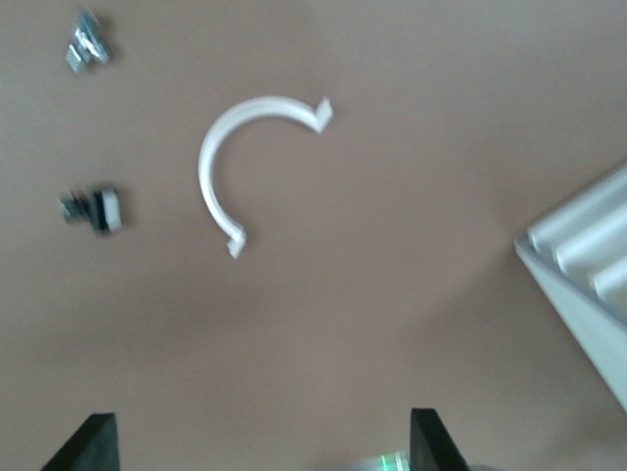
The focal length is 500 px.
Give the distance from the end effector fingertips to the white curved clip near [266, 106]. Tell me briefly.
I'd put it at 16.4 in.
